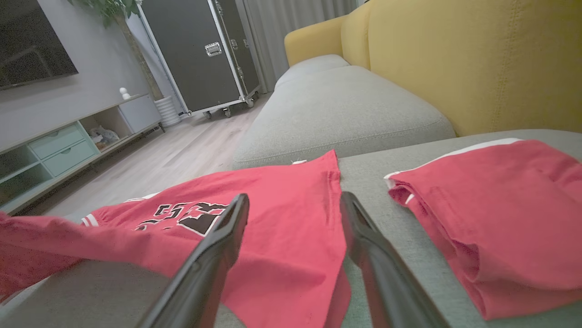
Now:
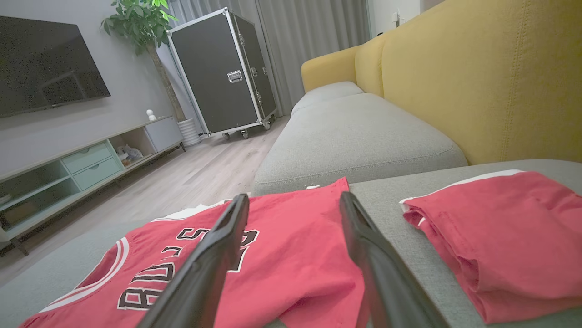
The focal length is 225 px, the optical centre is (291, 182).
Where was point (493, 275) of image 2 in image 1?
[496, 263]
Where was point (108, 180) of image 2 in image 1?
[82, 164]
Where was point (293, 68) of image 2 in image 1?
[276, 40]
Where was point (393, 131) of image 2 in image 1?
[379, 103]
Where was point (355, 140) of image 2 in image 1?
[339, 114]
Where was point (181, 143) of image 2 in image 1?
[159, 123]
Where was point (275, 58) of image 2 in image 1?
[257, 30]
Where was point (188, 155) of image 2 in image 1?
[168, 135]
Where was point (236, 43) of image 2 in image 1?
[213, 12]
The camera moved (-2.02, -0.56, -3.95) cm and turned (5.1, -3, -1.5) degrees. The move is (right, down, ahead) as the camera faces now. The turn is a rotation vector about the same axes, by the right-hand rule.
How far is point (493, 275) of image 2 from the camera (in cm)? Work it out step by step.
In image 1: (496, 263)
Lens distortion: too large to triangulate
Depth by eye ≈ 15.2 cm
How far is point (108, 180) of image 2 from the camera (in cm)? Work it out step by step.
In image 1: (82, 164)
Lens distortion: too large to triangulate
Depth by eye ≈ 193.9 cm
